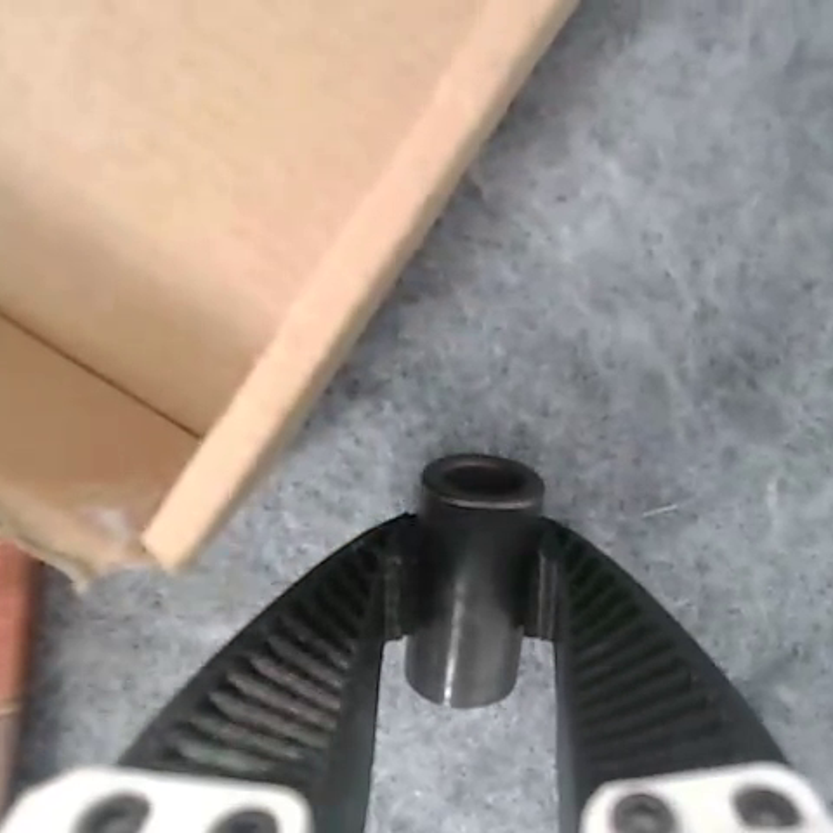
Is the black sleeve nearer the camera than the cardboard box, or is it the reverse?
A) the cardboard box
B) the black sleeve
A
